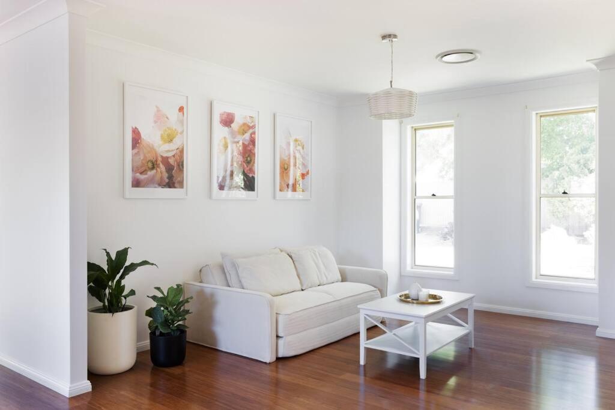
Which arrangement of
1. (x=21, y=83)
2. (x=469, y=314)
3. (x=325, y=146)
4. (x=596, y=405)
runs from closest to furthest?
(x=596, y=405), (x=21, y=83), (x=469, y=314), (x=325, y=146)

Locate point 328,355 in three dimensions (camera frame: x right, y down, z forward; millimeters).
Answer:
(171, 1237, 4176)

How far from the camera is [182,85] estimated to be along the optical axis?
4.57m

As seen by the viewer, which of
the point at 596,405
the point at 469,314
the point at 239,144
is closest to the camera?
the point at 596,405

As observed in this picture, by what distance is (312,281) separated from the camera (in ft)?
16.6

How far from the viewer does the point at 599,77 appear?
470cm

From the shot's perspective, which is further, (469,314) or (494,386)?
(469,314)

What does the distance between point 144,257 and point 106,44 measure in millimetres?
1746

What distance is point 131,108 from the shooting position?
418cm

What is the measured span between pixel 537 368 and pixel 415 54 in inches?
108

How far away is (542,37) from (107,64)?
3459mm

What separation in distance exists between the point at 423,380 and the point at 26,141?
130 inches

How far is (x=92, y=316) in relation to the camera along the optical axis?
11.8ft

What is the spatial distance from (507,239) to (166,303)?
381 cm

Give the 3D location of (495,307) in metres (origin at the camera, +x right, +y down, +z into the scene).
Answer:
(2.14, 1.17, 5.76)

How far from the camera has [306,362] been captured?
399 centimetres

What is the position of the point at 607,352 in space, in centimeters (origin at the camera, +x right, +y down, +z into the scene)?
(250, 122, 421)

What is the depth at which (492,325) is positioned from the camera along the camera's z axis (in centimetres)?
514

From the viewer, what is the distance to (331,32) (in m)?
3.89

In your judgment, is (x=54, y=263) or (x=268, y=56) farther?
(x=268, y=56)

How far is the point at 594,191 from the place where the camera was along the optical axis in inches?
207

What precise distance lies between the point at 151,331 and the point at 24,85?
6.65ft

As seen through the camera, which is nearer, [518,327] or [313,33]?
[313,33]
